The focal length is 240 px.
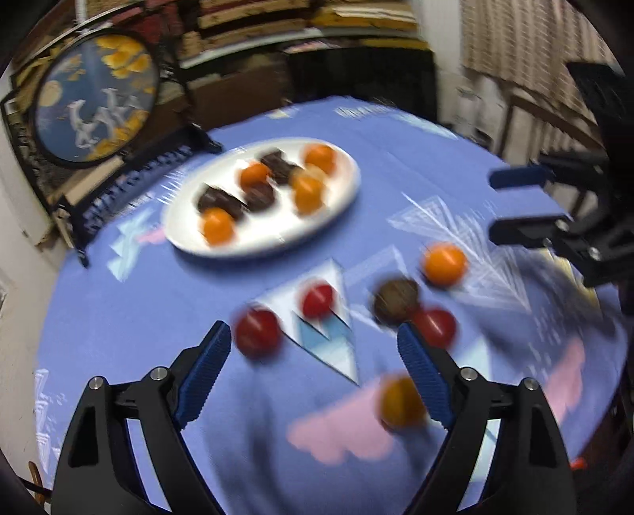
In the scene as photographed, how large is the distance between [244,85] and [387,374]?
1.28 metres

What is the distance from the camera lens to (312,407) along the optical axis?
146 mm

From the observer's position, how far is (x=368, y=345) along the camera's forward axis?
0.563 ft

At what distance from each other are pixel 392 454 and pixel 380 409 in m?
0.04

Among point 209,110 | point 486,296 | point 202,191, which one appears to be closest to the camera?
point 486,296

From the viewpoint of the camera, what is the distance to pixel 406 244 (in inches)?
9.04

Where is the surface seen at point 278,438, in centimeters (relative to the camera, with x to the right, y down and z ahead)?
(-2.4, 12.1, 13.3)

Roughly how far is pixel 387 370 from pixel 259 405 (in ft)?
0.32

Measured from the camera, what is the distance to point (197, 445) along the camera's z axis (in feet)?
0.42

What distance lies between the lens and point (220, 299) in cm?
21.8

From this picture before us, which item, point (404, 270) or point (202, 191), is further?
point (202, 191)

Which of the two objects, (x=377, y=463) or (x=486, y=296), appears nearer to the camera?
(x=377, y=463)

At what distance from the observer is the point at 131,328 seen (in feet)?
0.68

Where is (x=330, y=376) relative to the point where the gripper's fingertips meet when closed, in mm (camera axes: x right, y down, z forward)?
(12, 48, 29)

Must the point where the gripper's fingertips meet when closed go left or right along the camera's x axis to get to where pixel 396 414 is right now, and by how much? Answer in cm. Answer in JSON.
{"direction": "right", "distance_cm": 4.7}

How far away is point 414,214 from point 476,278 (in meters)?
0.10

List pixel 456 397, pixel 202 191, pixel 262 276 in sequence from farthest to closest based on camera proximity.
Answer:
1. pixel 202 191
2. pixel 262 276
3. pixel 456 397

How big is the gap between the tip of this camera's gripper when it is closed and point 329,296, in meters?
0.06

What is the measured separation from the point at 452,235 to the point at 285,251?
0.18m

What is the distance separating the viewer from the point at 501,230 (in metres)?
0.11

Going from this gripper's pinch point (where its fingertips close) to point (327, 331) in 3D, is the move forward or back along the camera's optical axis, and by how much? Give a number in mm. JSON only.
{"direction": "forward", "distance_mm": 54}

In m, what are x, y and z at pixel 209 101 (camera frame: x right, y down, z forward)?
(-0.508, -0.779, 0.925)

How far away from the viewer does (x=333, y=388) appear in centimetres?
15.4

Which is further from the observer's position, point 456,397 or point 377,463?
point 377,463

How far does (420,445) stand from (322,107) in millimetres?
714

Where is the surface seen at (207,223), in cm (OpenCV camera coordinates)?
(-11.3, -3.9, 23.8)

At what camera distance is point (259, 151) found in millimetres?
371
